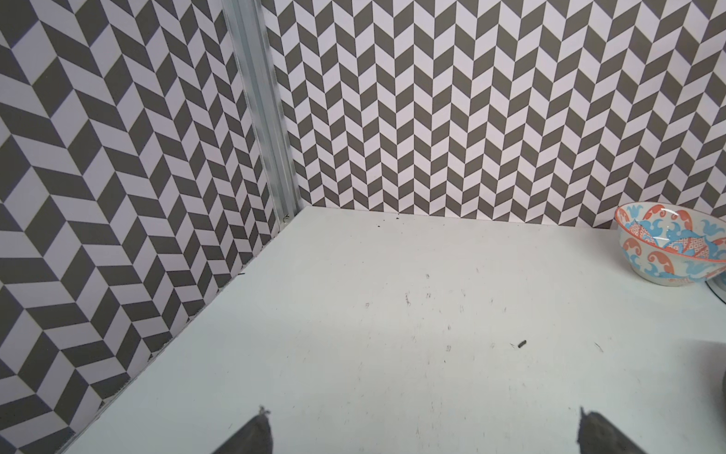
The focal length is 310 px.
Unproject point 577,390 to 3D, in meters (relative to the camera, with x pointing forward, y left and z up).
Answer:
(0.216, -0.166, -0.118)

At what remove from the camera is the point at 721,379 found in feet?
0.660

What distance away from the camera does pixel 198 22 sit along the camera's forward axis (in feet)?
1.259

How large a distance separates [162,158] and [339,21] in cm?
25.7

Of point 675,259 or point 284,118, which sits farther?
point 284,118

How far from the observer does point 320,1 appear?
40.5 centimetres

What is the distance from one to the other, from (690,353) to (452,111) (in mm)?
348

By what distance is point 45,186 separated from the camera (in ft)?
0.858

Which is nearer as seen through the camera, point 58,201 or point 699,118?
point 58,201

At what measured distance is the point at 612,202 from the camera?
40.5cm

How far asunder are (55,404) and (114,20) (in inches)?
11.61

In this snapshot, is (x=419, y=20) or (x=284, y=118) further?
(x=284, y=118)

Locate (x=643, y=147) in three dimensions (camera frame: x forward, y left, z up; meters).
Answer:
(0.367, -0.370, 0.099)

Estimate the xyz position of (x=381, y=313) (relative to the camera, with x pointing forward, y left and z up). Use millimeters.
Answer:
(305, -21, -82)

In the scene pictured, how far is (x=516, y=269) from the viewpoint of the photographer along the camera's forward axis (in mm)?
351

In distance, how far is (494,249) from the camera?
398 millimetres

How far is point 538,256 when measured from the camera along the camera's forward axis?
0.375 meters

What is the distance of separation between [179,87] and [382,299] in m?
0.302

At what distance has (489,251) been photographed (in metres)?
0.396

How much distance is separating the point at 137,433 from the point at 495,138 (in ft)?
1.528

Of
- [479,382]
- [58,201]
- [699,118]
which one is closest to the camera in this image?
[479,382]

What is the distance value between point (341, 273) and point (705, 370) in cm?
34.3

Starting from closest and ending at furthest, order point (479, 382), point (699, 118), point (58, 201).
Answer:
point (479, 382) → point (58, 201) → point (699, 118)
